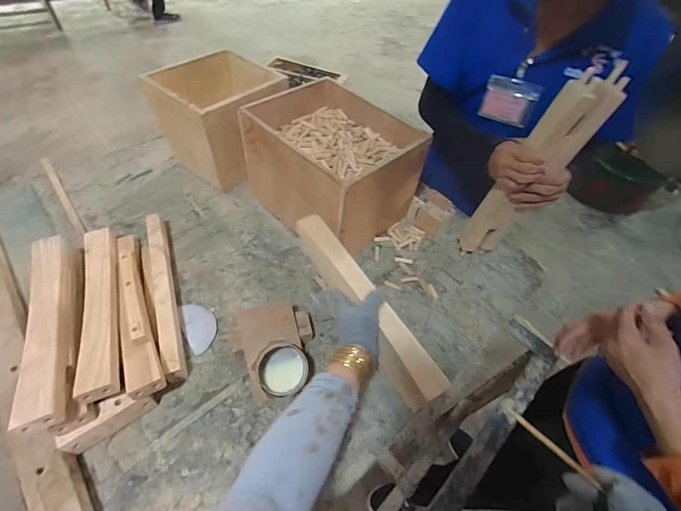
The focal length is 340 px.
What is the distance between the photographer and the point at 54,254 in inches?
24.41

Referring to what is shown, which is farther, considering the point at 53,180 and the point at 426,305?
the point at 53,180

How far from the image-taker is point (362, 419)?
0.579 metres

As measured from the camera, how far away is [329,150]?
30.77 inches

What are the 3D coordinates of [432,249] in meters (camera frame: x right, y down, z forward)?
(0.224, -0.015, 0.821)

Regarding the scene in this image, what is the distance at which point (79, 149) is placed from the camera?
2218mm

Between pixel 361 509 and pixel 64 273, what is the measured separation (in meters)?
1.133

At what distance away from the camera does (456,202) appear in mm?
887

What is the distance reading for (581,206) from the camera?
2.055m

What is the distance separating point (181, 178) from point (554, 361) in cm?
100.4

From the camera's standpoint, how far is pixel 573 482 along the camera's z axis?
11.66 inches

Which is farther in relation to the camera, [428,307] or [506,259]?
[506,259]

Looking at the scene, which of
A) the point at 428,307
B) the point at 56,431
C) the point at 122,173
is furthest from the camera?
the point at 122,173

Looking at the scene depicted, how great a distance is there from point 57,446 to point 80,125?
99.14 inches

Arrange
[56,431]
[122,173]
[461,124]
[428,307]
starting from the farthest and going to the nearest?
1. [122,173]
2. [461,124]
3. [428,307]
4. [56,431]

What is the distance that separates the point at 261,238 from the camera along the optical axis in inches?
31.73

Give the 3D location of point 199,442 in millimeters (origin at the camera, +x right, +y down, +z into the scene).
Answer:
(-224, 298, 536)

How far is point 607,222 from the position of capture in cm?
225.6

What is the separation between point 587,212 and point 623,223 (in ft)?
1.341

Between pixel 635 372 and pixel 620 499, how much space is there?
0.212 meters

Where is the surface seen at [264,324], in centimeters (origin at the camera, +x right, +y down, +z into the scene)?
(-13.8, 12.5, 60.8)

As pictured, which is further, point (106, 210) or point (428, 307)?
point (106, 210)

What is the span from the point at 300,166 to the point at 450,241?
42.0cm
